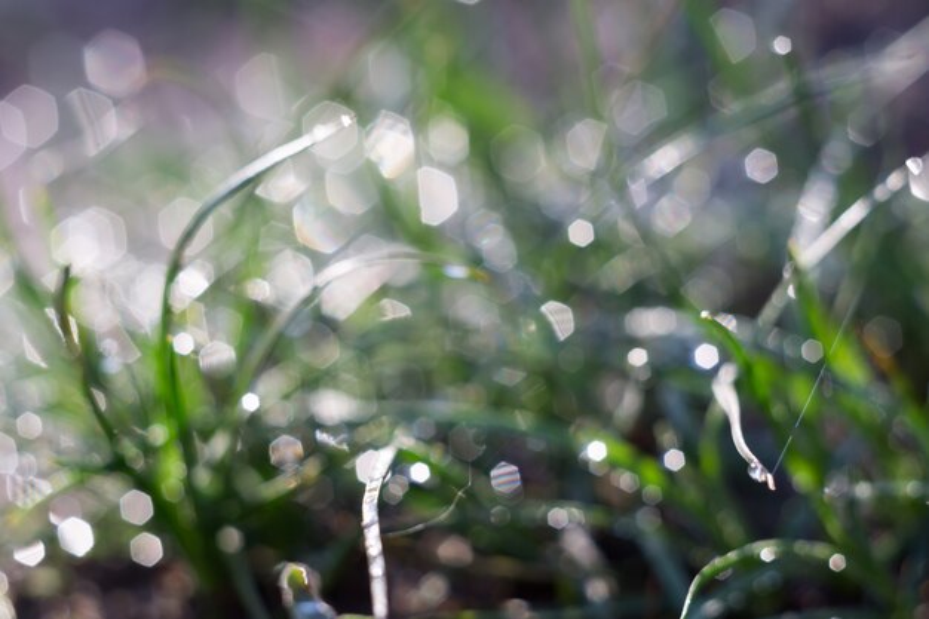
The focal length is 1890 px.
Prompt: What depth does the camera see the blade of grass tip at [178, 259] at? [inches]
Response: Approx. 11.8 in

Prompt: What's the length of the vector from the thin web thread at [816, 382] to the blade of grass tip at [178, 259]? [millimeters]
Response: Approx. 102 mm

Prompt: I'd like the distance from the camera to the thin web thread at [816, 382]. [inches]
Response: Approx. 10.7 in

